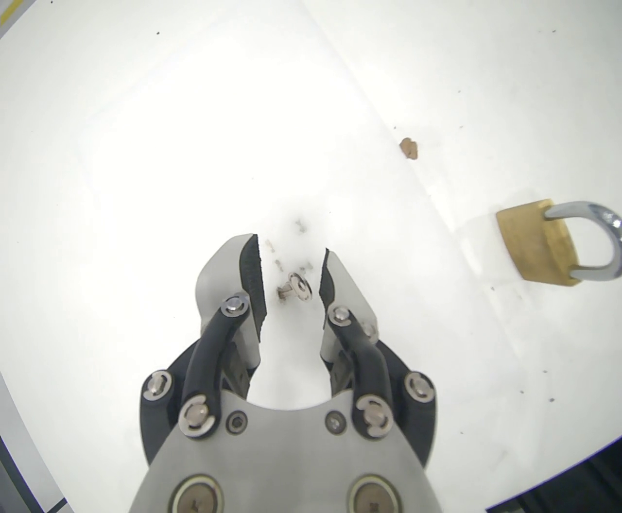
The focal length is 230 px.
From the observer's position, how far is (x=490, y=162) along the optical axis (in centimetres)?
13.6

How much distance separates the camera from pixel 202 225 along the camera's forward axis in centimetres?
16.1

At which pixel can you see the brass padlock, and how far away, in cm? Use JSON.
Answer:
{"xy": [538, 243], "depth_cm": 11.1}

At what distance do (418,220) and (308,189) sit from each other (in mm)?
71

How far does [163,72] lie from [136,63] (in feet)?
0.091

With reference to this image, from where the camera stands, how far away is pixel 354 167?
146 millimetres

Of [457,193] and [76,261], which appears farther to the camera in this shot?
[76,261]

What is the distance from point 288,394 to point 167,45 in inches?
10.58

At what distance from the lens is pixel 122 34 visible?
16.9 centimetres

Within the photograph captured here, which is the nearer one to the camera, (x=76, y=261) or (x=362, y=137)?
(x=362, y=137)

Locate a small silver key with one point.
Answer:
(296,286)

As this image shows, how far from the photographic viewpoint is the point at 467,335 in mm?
138

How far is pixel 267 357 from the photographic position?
15.4 centimetres

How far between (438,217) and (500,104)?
82 millimetres

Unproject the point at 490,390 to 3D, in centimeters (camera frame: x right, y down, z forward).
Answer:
(12.2, 8.2, 13.6)

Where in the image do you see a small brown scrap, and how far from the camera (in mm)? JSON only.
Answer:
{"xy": [407, 148], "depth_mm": 142}

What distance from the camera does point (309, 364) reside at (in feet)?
0.493

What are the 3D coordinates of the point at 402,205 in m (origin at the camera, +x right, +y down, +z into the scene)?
(0.067, -0.033, 0.143)

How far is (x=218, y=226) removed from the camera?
0.523 ft
